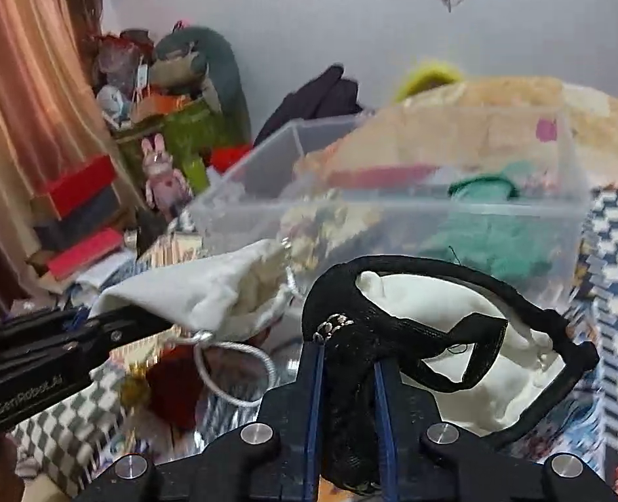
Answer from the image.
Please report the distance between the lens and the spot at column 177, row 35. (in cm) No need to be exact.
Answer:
173
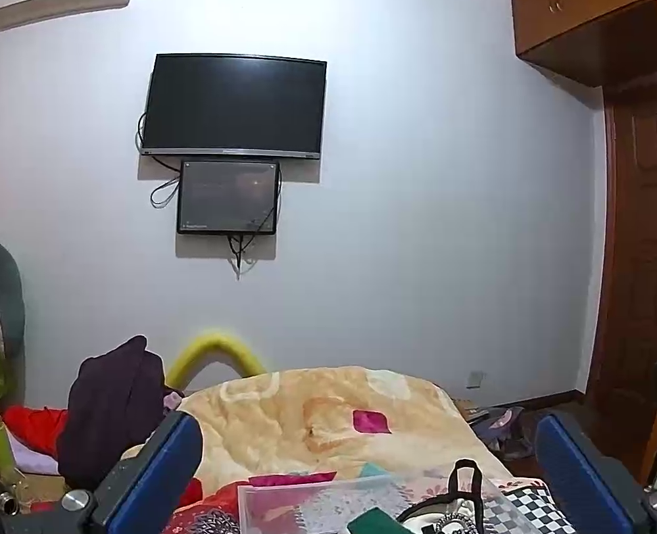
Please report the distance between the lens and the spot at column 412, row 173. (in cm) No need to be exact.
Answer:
178
